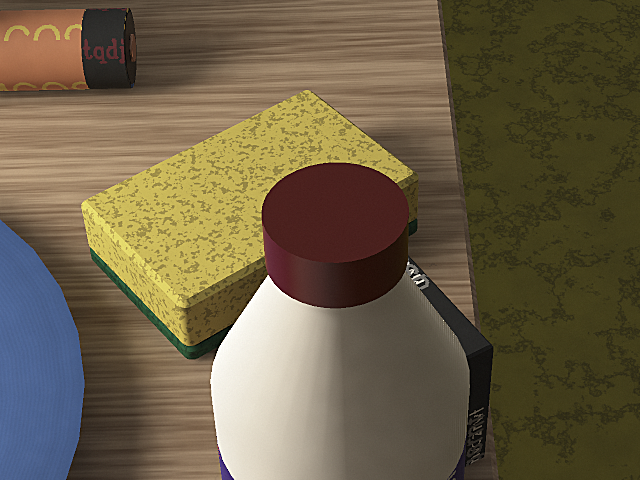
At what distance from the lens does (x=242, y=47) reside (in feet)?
2.005

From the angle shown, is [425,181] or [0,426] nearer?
[0,426]

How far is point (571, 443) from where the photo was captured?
4.824 ft

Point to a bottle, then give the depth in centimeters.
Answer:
(339, 345), 29.2 centimeters

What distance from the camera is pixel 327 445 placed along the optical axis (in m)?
0.299

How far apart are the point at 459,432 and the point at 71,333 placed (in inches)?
7.56

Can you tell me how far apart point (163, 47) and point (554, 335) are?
1.038 meters

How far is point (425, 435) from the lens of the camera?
30.5 cm

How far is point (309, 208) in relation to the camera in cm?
28.8

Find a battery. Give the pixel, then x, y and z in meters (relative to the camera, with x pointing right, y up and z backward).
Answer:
(67, 49), at (-0.102, 0.077, -0.569)

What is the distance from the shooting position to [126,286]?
1.645 feet

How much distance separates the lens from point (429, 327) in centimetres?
30.7

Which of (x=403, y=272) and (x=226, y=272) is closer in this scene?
(x=403, y=272)

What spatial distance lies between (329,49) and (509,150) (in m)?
1.224

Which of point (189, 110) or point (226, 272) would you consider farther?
point (189, 110)

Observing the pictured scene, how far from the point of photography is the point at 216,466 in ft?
1.478

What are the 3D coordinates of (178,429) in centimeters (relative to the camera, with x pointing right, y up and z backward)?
(-4.6, -6.2, -46.2)

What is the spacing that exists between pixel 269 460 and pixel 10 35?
12.46 inches

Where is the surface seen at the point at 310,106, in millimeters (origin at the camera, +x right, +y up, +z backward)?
(-4, 50, -535)
